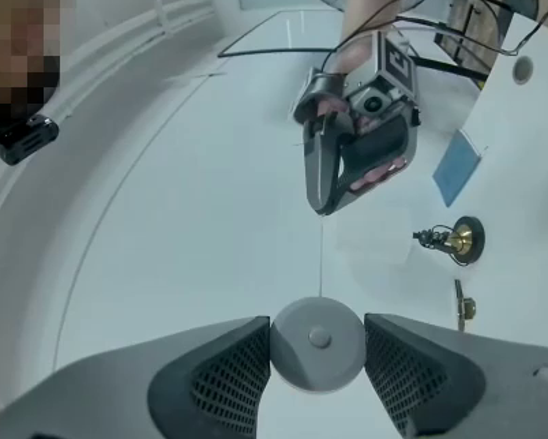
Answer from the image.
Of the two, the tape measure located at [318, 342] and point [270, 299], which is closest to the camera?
Should be the tape measure located at [318, 342].
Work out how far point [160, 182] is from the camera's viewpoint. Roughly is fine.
Roughly 90 cm.
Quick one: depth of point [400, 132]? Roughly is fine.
16 cm from the camera.
